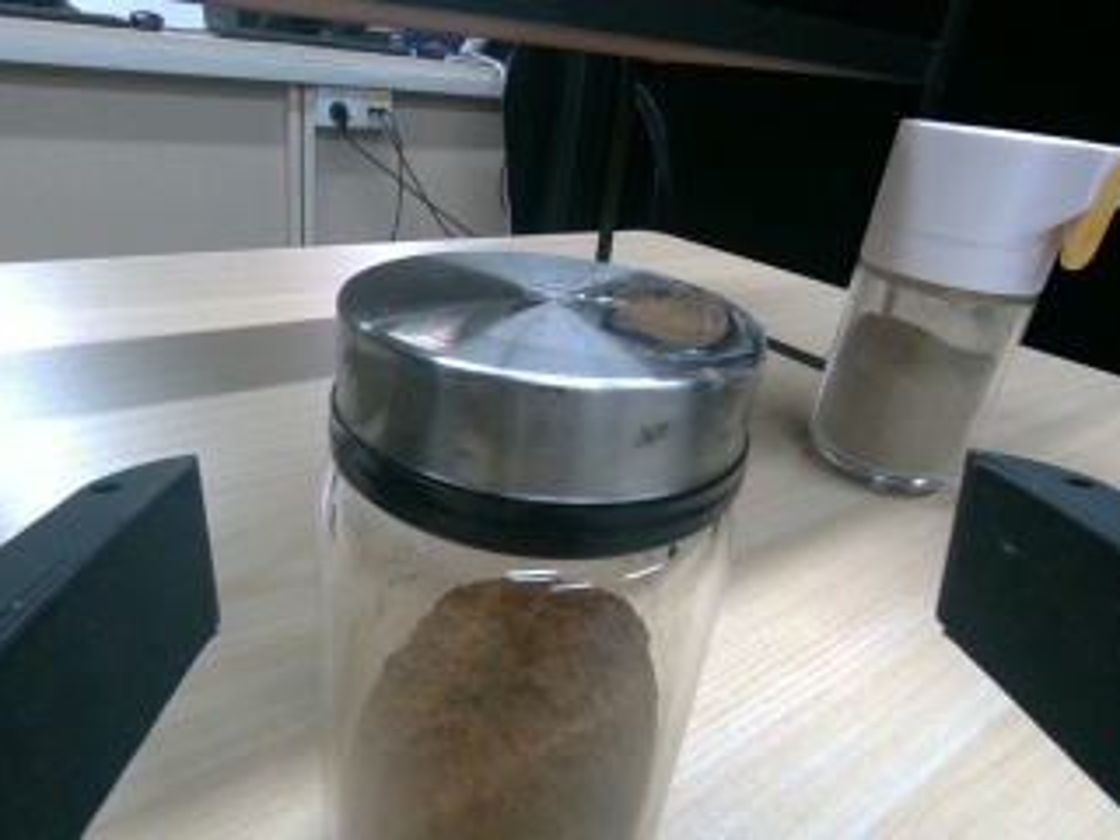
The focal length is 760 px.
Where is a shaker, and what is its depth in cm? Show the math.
Location: (995, 201)
Endpoints: (902, 493), (1022, 134)
Size in the image = √((1022 − 902)² + (493 − 134)²) = 379 px
Actual size ≈ 16.5 cm
Distance = focal length × actual size ÷ size in the image = 760 × 16.5 ÷ 379 = 33.1 cm
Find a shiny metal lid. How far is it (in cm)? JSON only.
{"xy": [547, 376], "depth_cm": 9.9}
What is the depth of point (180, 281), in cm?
55.9
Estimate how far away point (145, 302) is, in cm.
51.2
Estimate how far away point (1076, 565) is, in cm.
7.7
